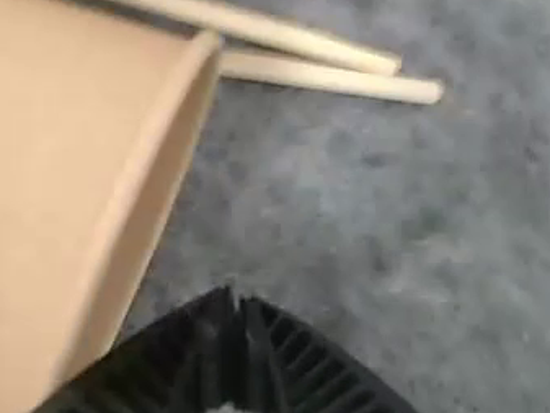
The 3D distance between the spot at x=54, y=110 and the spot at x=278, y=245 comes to 7.9 cm.
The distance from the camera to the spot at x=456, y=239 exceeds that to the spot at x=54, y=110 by 7.8 cm.
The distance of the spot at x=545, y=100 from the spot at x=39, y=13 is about 12.7 cm.
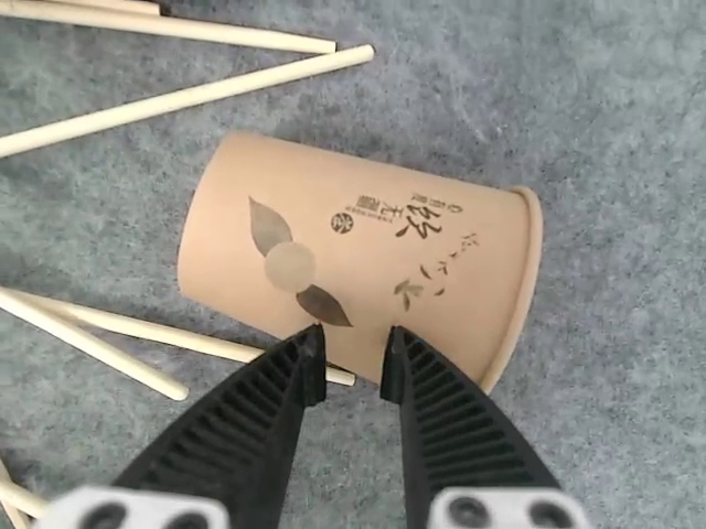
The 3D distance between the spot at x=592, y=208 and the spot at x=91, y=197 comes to 18.7 cm.
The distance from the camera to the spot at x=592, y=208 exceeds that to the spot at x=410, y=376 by 8.7 cm.
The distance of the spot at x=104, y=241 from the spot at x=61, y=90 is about 5.2 cm.
